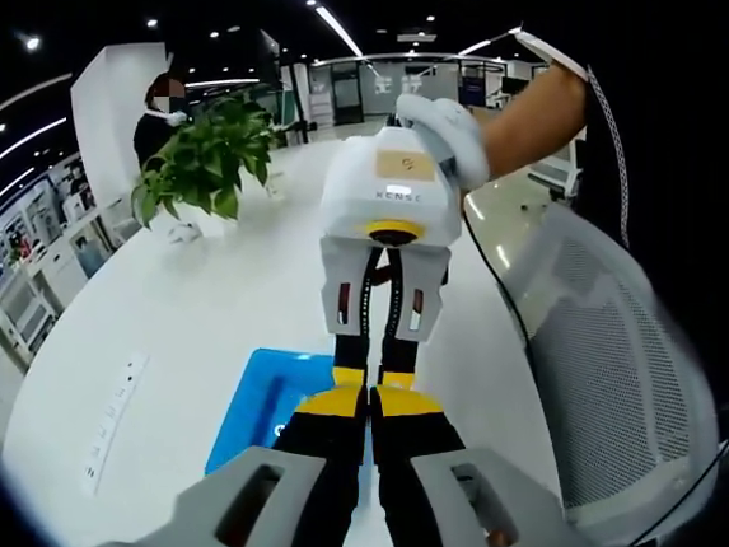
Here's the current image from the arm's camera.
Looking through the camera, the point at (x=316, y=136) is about 5.06 metres away.
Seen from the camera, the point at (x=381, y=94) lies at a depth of 5.16 metres.
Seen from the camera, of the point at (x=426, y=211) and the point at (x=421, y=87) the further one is the point at (x=421, y=87).
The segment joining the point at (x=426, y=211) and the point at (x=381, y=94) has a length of 6.48 metres.
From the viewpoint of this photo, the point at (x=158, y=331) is 0.38 metres away.
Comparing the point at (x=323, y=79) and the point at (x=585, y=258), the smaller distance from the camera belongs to the point at (x=585, y=258).
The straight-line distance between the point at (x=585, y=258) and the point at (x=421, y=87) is 6.32 metres.
